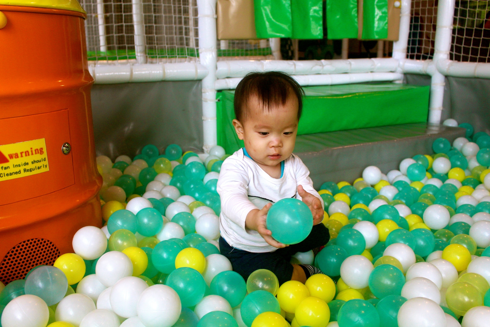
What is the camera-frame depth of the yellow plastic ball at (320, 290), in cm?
113.4
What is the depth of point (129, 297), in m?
1.007
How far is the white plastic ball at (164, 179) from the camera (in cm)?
202.9
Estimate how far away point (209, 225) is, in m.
1.479
